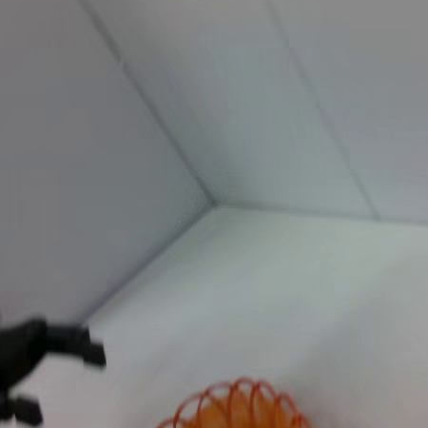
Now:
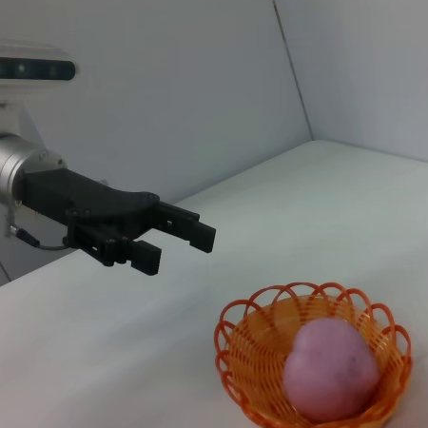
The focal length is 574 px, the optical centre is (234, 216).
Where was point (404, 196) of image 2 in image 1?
[302, 255]
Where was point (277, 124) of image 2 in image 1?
[177, 203]
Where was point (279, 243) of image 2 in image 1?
[200, 332]
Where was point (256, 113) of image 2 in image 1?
[154, 200]
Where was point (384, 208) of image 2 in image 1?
[287, 273]
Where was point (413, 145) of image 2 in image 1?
[300, 203]
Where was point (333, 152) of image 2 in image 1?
[235, 219]
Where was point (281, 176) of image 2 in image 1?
[192, 255]
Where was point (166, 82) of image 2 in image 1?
[58, 196]
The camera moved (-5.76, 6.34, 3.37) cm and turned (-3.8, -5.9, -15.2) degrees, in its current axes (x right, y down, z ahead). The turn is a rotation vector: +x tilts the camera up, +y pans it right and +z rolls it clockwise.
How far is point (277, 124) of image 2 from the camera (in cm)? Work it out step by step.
Match in image 1: (177, 203)
Lens distortion: small
Corrected for the turn = (177, 203) rotated by (3.8, 5.9, 15.2) degrees = (246, 159)
Shift in y = 159 − 124 = 35 px
Pixels from centre = 159 − 216 = -57 px
Depth = (focal length × move down − pixels from centre × move ahead) / shift = (574 × 6.34 − (-57) × 3.37) / 35 = (3639.16 − (-192.09)) / 35 = 3831.25 / 35 = 109.5 cm
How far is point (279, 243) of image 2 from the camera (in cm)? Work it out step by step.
Match in image 1: (200, 332)
Lens distortion: small
Corrected for the turn = (200, 332) rotated by (3.8, 5.9, 15.2) degrees = (235, 288)
Shift in y = 288 − 243 = 45 px
Pixels from centre = 288 − 216 = 72 px
Depth = (focal length × move down − pixels from centre × move ahead) / shift = (574 × 6.34 − 72 × 3.37) / 45 = (3639.16 − 242.64) / 45 = 3396.52 / 45 = 75.5 cm
